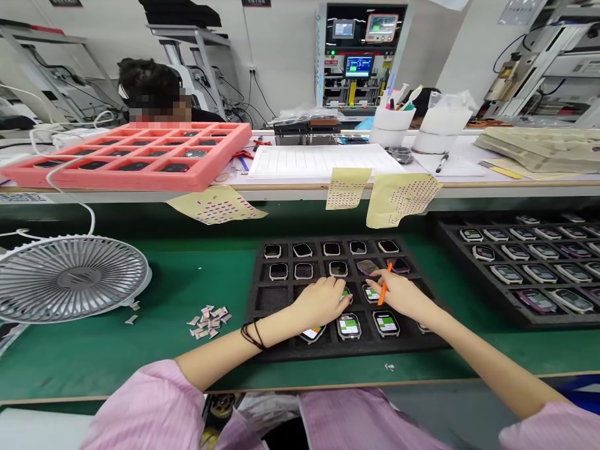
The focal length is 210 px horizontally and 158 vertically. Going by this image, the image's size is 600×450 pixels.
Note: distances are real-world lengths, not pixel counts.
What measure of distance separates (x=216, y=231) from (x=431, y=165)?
24.60 inches

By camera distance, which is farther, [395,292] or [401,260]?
[401,260]

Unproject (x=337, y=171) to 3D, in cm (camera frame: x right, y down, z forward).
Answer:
(6.2, -11.5, 34.1)

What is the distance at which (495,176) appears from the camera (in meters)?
0.381

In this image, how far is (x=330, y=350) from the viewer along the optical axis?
311 mm

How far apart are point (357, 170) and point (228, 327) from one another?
1.410ft

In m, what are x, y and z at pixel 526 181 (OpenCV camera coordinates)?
(0.428, -0.110, 0.375)

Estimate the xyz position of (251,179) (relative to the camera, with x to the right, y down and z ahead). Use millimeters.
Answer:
(-85, -106, 380)

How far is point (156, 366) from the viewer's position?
0.846ft

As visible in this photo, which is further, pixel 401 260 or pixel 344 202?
pixel 401 260

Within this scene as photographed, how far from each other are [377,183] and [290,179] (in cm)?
15.5

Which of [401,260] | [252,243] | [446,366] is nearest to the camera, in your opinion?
[446,366]

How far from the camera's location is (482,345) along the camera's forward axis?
256mm

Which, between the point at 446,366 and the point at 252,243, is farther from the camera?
the point at 252,243

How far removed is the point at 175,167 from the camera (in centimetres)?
36.1

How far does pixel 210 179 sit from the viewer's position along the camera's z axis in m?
0.380

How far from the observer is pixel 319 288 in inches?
13.93

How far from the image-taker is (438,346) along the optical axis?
12.23 inches

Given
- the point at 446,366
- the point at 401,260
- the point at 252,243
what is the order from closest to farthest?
the point at 446,366 < the point at 401,260 < the point at 252,243

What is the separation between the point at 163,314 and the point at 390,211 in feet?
1.719

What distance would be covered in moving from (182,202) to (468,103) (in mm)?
599

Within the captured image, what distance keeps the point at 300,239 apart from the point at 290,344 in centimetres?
29.2

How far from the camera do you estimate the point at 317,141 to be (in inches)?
24.71
